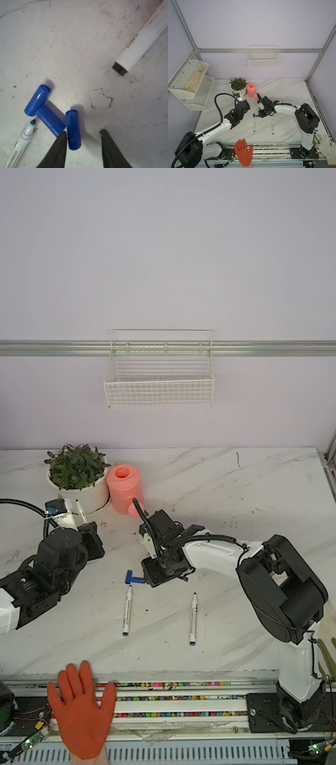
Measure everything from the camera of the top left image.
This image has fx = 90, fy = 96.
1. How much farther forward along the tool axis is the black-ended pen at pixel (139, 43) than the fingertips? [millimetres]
11 mm
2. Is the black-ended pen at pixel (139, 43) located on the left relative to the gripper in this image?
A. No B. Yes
A
